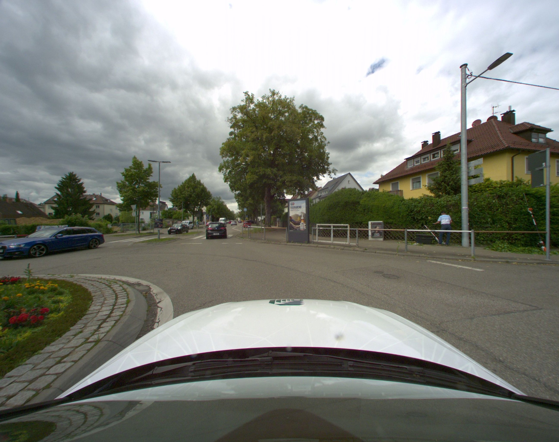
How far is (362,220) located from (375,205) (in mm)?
1289

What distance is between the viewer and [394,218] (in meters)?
12.1

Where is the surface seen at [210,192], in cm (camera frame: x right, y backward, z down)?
(-1810, -5193, -657)

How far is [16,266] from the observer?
806 centimetres

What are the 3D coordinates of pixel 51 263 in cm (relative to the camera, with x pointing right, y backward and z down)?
(-953, -859, 177)

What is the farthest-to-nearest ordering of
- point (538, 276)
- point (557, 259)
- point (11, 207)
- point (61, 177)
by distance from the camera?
1. point (61, 177)
2. point (11, 207)
3. point (557, 259)
4. point (538, 276)

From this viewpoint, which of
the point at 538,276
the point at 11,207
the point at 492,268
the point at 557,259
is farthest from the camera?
the point at 11,207

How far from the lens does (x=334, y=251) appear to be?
9354mm

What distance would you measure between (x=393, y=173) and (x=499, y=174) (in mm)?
12403

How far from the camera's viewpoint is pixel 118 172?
24.8 metres

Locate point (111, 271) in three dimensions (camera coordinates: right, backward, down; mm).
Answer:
(-5703, -6933, 1689)

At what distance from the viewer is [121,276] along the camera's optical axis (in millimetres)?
6201

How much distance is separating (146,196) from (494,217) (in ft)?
107

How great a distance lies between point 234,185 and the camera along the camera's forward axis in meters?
26.0

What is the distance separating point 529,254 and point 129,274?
46.4ft

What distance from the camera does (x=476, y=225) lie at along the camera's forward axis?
10.1 metres

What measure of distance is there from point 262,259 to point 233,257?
1.28 metres

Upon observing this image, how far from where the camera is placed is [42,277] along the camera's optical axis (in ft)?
17.8

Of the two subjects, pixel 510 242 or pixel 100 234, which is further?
pixel 100 234

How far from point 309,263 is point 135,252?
9.53m

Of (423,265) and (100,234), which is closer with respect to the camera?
(423,265)

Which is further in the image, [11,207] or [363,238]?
[11,207]

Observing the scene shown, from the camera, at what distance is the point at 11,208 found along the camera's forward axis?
55791 mm
